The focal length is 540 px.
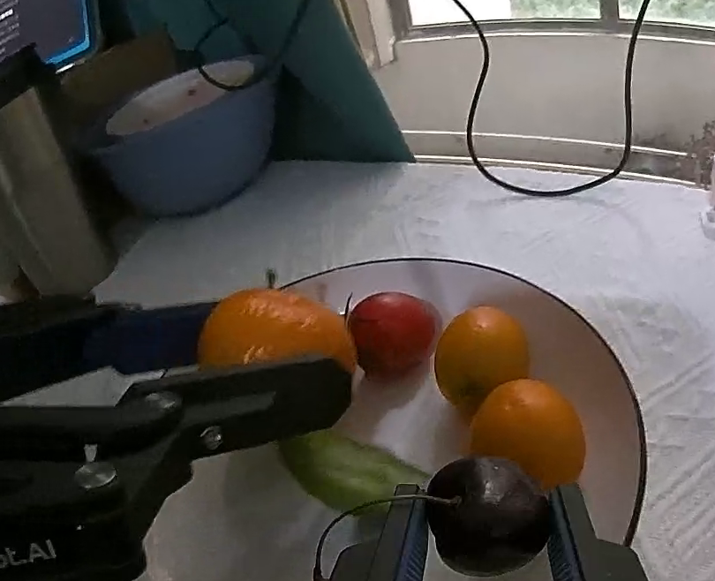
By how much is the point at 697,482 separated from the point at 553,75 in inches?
68.51

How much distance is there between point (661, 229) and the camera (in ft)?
0.783

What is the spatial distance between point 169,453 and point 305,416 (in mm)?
38

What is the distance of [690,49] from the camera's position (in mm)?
1280

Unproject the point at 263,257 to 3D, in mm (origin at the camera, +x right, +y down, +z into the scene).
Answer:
(-55, -20, 314)

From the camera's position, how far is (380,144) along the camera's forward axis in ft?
1.204

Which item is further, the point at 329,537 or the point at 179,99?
the point at 179,99

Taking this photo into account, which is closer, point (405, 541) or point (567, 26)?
point (405, 541)

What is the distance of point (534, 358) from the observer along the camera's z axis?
0.169m

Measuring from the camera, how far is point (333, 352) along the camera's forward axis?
14.0 cm

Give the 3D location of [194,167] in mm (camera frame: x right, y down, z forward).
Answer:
(-113, -84, 353)

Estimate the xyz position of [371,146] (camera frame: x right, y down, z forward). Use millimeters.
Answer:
(7, -100, 370)

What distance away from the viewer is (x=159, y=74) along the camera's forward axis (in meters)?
0.447

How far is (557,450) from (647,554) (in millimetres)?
42

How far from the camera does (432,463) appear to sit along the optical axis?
16.8 centimetres

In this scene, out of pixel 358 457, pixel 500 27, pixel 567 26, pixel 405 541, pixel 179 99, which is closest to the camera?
pixel 405 541

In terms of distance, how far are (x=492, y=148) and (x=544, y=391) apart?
6.098ft

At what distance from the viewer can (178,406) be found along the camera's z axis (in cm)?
10.1

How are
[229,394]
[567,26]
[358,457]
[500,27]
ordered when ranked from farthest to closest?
[500,27], [567,26], [358,457], [229,394]

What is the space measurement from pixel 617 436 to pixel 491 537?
0.056 meters

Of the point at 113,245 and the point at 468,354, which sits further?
the point at 113,245

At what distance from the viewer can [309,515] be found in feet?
0.546

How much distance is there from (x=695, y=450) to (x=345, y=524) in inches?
4.52
